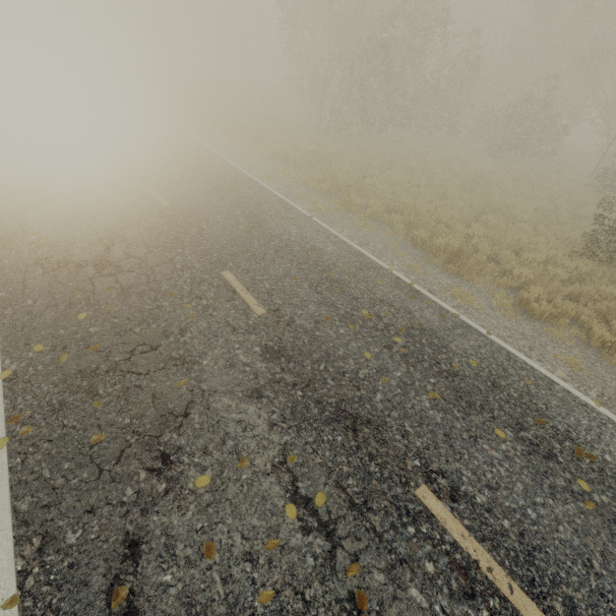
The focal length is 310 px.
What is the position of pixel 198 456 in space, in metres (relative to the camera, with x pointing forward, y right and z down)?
(3.64, -1.26, 1.70)

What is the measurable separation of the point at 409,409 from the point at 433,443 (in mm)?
515

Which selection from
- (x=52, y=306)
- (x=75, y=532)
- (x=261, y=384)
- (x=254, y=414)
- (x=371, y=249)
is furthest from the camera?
(x=371, y=249)

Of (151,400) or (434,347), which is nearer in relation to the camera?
(151,400)

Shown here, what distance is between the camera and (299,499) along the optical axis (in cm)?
340

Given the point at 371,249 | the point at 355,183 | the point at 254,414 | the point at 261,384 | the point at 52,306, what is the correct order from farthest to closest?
the point at 355,183
the point at 371,249
the point at 52,306
the point at 261,384
the point at 254,414

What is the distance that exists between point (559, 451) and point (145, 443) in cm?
537

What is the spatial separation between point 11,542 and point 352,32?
18646 millimetres

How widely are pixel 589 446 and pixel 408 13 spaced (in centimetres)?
2005

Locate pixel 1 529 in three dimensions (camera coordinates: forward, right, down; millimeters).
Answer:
(2999, -2888, 2090)

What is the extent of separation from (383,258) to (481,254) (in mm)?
2734

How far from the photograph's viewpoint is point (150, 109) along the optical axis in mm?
17998

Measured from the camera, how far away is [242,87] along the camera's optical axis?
3012 cm

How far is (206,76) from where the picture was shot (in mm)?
34093

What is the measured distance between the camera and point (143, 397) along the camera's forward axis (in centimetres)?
413

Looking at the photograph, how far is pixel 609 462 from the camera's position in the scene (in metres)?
4.26

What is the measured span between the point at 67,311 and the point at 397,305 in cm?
588

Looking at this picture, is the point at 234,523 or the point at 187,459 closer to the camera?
the point at 234,523

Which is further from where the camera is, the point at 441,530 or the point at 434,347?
the point at 434,347

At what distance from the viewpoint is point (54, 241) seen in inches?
261

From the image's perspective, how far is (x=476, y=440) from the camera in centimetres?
422

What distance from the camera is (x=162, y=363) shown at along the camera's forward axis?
179 inches
